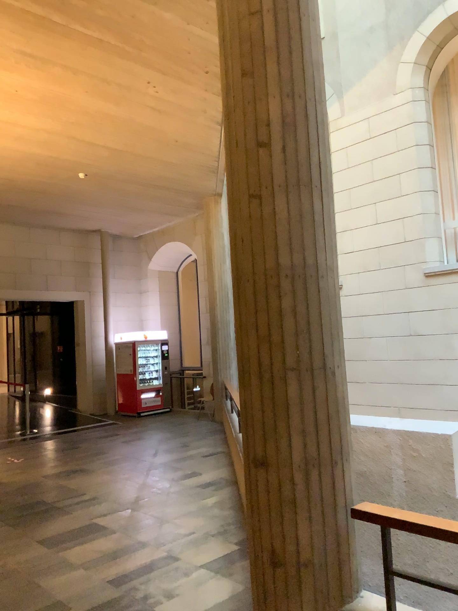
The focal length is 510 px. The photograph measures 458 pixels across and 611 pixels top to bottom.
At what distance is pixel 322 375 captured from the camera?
2342 mm

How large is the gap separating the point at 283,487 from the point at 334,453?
0.90ft

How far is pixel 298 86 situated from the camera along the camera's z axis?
8.05 feet

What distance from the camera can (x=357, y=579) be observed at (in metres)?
2.39

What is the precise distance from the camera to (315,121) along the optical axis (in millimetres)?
2475

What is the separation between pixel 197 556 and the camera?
3.95 meters

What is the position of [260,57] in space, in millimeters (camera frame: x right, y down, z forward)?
(155, -1169, 2459)

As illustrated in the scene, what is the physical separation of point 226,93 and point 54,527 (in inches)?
162

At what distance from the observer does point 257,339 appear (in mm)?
2404

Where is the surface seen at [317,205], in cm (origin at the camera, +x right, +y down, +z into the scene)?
(43, -45, 242)

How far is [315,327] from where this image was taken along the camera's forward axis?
2.35 m

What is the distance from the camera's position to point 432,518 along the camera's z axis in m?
2.04

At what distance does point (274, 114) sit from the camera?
7.91ft

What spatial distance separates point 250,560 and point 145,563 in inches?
73.3

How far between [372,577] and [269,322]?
1278 millimetres

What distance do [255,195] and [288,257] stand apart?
1.16 ft

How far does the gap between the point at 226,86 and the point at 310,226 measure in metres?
0.83

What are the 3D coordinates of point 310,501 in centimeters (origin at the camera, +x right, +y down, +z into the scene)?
(37, 90, 227)
